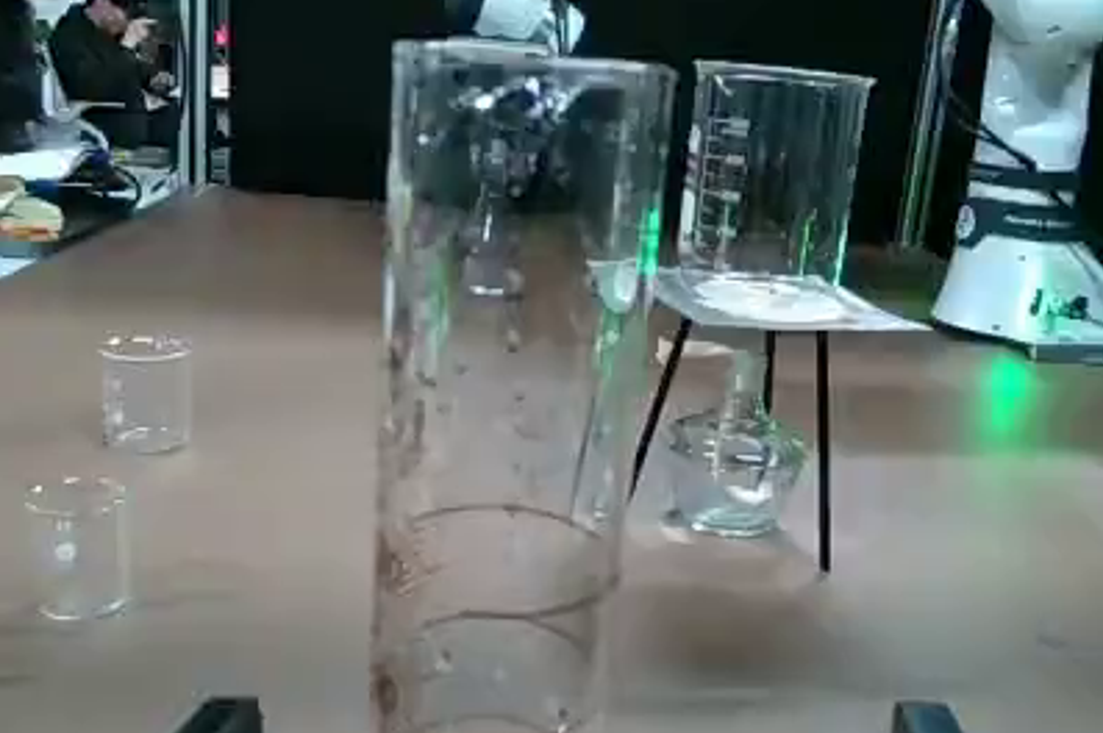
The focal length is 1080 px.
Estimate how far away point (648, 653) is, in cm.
46.2
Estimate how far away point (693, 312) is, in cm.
53.1
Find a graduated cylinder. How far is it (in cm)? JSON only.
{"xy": [515, 523], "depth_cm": 12.6}
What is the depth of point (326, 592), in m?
0.48
